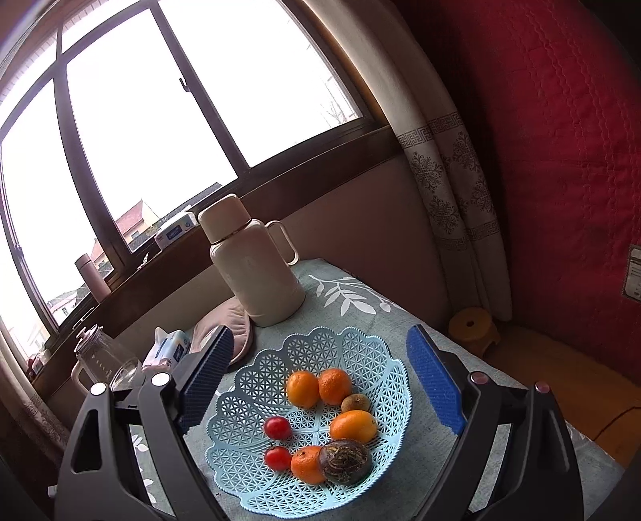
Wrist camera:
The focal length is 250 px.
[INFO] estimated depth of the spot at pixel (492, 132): 23.5in
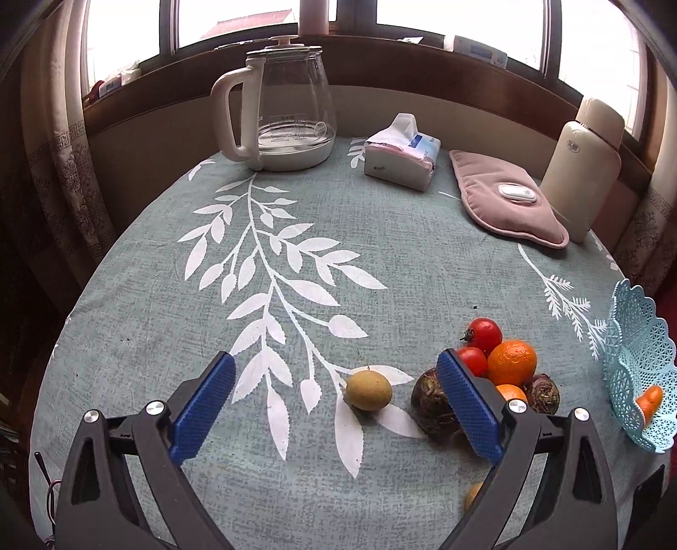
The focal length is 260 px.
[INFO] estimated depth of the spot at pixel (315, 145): 13.7in
